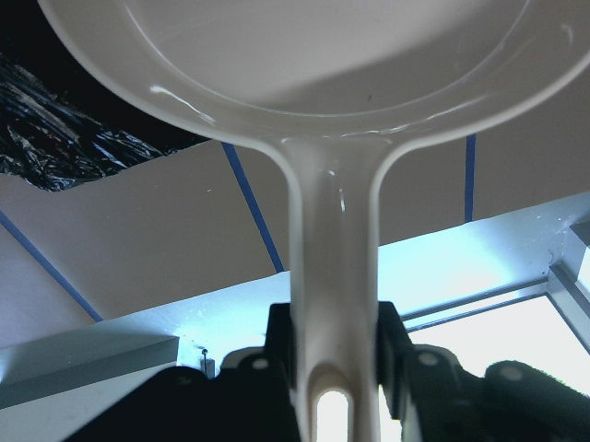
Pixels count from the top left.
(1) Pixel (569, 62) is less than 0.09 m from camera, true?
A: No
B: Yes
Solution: A
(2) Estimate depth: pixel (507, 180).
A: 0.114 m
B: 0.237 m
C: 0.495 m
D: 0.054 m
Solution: C
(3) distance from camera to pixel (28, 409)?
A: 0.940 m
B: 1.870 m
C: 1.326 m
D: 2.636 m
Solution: B
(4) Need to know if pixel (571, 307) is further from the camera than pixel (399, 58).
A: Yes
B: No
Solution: A
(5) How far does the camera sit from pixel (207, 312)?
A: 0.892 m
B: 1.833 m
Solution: B
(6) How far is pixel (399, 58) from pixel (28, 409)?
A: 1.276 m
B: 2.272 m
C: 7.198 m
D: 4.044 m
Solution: B
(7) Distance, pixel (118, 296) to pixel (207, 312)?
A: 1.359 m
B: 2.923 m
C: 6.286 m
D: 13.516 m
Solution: A
